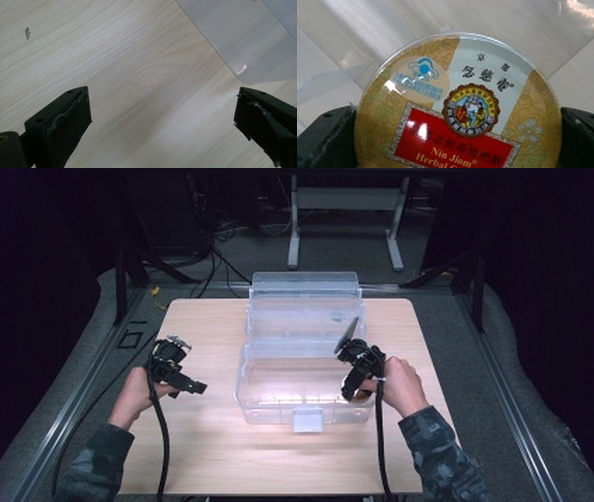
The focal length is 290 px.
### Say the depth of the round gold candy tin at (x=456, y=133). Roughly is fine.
about 9 centimeters

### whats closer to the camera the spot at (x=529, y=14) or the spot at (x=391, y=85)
the spot at (x=391, y=85)

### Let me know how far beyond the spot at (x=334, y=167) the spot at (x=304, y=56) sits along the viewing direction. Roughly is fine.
about 11 centimeters

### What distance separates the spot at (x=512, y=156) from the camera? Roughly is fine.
about 9 centimeters

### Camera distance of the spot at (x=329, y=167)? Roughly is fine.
about 7 centimeters

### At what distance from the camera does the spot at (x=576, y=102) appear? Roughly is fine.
about 20 centimeters

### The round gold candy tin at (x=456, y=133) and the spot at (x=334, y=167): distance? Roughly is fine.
about 4 centimeters

